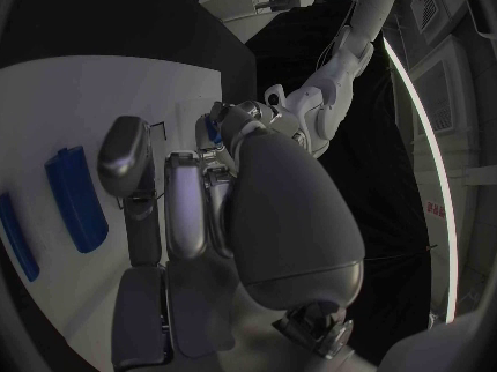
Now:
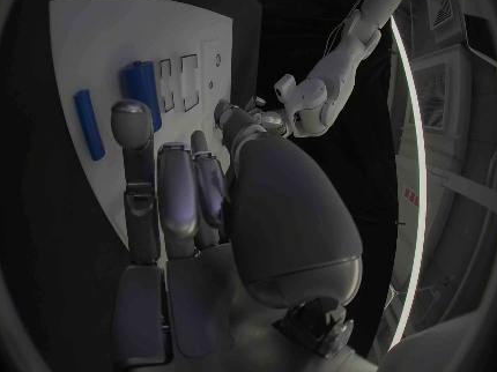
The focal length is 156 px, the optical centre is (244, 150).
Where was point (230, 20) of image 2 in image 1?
[218, 73]
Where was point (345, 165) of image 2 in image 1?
[363, 203]
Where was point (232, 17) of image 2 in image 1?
[220, 71]
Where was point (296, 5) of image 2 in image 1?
[289, 49]
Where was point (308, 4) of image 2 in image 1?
[300, 46]
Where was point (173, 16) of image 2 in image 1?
[139, 72]
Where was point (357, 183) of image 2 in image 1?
[380, 218]
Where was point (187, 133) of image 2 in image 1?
hidden
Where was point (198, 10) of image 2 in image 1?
[173, 64]
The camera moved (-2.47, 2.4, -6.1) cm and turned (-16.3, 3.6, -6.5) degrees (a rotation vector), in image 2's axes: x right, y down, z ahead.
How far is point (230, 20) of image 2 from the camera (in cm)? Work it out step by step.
Match in image 1: (218, 73)
Lens distortion: too large to triangulate
Estimated depth ≈ 34.7 cm
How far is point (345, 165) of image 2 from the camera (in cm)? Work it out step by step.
Match in image 1: (363, 203)
Lens distortion: too large to triangulate
Estimated depth ≈ 92.6 cm
